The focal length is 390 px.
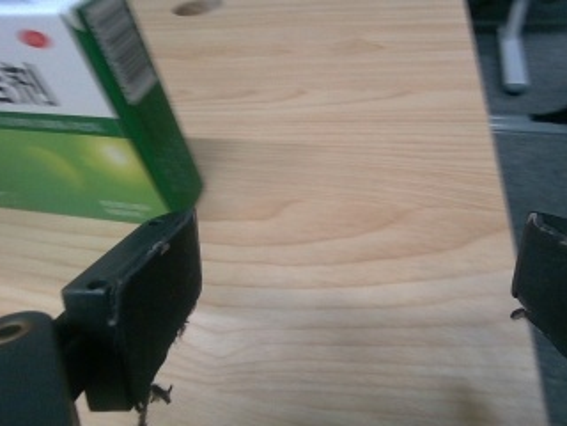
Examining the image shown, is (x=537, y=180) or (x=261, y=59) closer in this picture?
(x=261, y=59)

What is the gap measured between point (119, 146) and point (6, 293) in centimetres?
7.9

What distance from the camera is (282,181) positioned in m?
0.188

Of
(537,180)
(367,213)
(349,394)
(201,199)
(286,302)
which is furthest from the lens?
(537,180)

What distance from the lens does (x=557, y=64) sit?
1.359 m

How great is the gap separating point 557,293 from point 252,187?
0.452 feet

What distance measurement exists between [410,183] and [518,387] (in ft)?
0.307

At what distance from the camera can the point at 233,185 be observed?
7.59 inches

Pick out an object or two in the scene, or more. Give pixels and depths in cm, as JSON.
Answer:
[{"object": "carton", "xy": [52, 116], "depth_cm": 14.8}]

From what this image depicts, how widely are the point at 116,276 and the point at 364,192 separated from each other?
5.05 inches

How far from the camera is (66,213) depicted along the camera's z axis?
19.3cm

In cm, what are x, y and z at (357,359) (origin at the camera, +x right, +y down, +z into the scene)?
(2.4, 4.8, 12.3)

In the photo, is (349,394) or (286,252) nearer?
(349,394)

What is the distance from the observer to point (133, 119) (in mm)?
143

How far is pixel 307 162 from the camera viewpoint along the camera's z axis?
196 millimetres

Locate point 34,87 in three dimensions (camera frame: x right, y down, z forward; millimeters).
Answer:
(-85, -43, 140)

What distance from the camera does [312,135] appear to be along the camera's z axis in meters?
0.211

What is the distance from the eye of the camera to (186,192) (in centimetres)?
17.9
